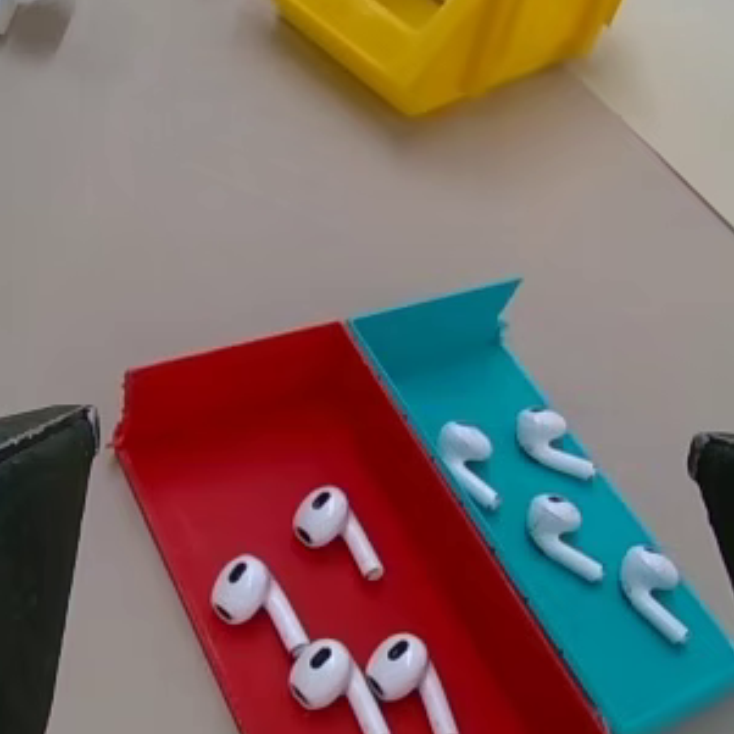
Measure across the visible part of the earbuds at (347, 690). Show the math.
Physical span ~ 2.5 cm
Edges: (295, 658), (378, 709)
Span in pixels = sqrt((378 - 295)**2 + (709 - 658)**2) = 97 px
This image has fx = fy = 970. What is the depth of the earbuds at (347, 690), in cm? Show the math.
Depth = focal length * physical span / span in pixels = 970 * 2.5 / 97 = 25.0 cm
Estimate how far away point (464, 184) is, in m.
0.408
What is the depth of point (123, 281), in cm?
33.2
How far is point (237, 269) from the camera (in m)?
0.347
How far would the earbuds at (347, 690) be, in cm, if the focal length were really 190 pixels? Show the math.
Depth = focal length * physical span / span in pixels = 190 * 2.5 / 97 = 4.9 cm
